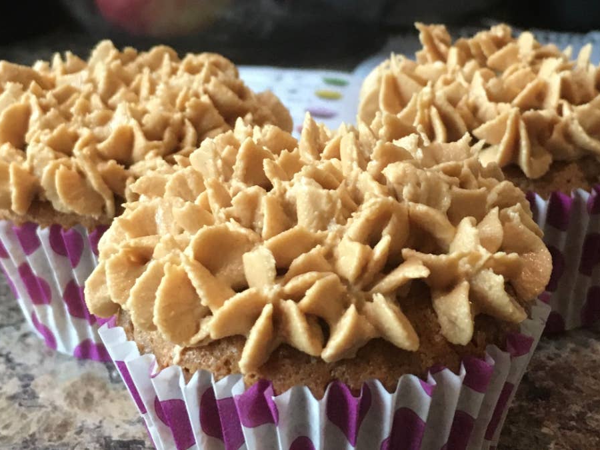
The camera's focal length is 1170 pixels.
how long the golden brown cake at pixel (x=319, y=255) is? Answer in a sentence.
I make the golden brown cake at pixel (x=319, y=255) about 6.9 centimeters.

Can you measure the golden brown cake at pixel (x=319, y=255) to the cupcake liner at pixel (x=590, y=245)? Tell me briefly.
About 8.7 centimeters, straight-line.

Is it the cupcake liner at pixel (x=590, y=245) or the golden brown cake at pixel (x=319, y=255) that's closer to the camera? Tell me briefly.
Should be the golden brown cake.

